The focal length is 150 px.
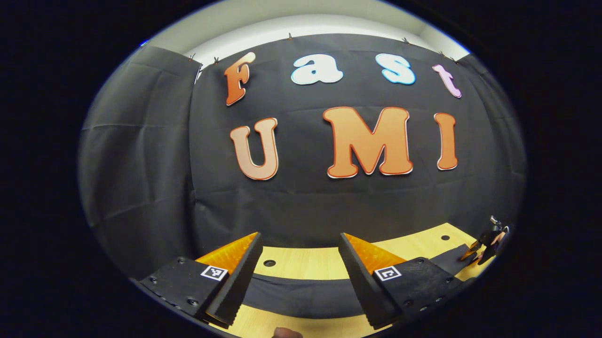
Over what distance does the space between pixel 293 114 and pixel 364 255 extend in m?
0.59

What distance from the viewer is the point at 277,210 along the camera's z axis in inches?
25.01

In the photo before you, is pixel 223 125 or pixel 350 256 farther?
pixel 223 125

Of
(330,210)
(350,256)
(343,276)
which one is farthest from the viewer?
(330,210)

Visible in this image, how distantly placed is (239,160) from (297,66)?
579mm

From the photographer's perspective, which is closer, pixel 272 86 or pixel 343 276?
pixel 343 276

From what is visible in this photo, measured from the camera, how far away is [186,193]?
0.65 m

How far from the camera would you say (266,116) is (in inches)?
23.96

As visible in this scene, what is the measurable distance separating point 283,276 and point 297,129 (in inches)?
25.76

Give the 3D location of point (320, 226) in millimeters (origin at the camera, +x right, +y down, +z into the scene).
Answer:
(86, 259, 595)

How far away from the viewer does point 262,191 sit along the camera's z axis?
0.66 meters

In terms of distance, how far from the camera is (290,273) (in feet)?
1.47

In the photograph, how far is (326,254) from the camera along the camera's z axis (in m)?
0.56

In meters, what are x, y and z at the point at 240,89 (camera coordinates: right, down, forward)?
(-0.315, -0.497, 0.637)

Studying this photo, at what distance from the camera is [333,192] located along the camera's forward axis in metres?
0.56

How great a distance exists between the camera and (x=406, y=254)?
1.390 feet

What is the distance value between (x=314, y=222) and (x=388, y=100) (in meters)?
0.64

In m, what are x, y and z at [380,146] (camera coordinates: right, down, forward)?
(0.291, -0.105, 0.483)

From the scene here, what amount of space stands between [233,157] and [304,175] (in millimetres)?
376

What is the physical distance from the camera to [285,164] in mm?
608

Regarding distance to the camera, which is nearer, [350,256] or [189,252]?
[350,256]

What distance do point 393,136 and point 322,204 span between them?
1.334 feet

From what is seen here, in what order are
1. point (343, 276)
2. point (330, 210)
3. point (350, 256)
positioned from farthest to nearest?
point (330, 210)
point (343, 276)
point (350, 256)
